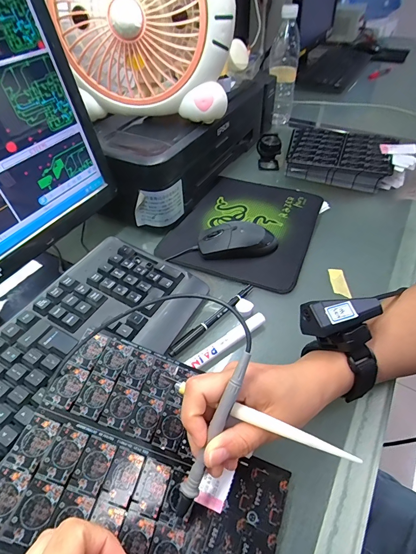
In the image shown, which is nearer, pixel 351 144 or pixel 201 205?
pixel 201 205

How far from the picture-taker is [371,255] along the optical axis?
481mm

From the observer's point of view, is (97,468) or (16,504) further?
(97,468)

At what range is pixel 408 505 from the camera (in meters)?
0.47

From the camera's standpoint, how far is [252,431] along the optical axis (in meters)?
0.24

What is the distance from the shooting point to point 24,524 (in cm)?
21.6

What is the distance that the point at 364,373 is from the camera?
0.936 ft

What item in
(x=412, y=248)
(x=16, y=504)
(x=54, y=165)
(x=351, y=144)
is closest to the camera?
(x=16, y=504)

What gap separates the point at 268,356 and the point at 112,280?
205 mm

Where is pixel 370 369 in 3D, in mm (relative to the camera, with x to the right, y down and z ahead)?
(144, 82, 287)

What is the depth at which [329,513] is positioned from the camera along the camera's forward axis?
10.38 inches

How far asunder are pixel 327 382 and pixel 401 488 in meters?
0.39

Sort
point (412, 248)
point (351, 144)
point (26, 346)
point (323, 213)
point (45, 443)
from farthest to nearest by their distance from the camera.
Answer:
point (351, 144), point (323, 213), point (412, 248), point (26, 346), point (45, 443)

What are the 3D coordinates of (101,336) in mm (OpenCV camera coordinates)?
(-104, 58, 316)

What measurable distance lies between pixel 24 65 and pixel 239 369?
36.2 cm

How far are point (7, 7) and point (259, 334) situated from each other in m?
0.41

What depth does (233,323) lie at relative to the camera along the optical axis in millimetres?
389

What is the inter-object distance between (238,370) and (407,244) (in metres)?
0.40

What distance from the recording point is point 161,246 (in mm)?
487

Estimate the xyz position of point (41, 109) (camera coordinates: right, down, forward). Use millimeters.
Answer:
(-182, -183, 354)

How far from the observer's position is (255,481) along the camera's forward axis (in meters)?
0.27

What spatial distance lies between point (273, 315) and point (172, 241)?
0.641ft

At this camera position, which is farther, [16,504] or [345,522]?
[345,522]
